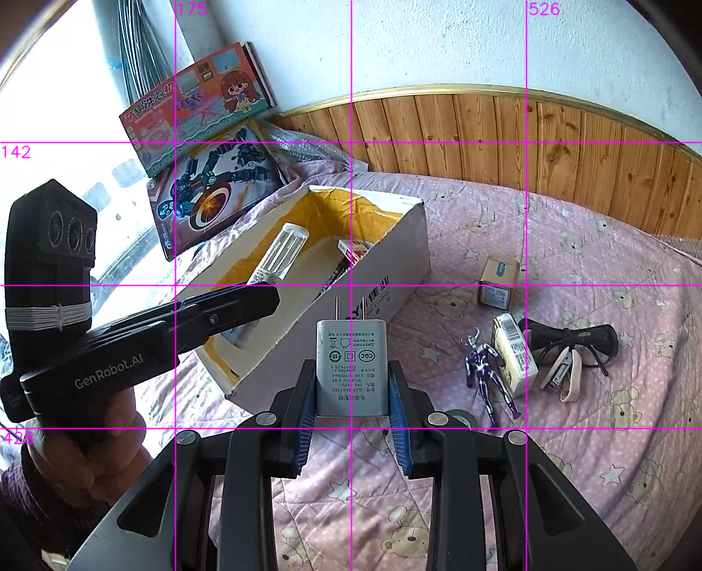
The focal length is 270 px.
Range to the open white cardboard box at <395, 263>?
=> 30.2 cm
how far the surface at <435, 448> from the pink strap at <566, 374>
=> 25.6 cm
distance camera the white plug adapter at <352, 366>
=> 10.9 cm
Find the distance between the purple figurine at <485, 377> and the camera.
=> 24.9 cm
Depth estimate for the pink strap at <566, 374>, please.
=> 21.5 cm
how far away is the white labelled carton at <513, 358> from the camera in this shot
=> 21.8 cm
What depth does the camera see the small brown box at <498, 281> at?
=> 29.0 cm
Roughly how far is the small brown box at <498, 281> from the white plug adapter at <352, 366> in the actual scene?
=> 25.7 cm
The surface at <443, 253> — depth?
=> 41.1 cm
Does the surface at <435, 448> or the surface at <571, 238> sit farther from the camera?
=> the surface at <571, 238>
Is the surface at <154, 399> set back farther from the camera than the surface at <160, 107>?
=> nope
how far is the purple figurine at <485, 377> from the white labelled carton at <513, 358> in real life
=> 4.3 cm
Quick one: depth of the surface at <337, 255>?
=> 47.7 cm
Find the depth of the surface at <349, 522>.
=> 19.7 cm
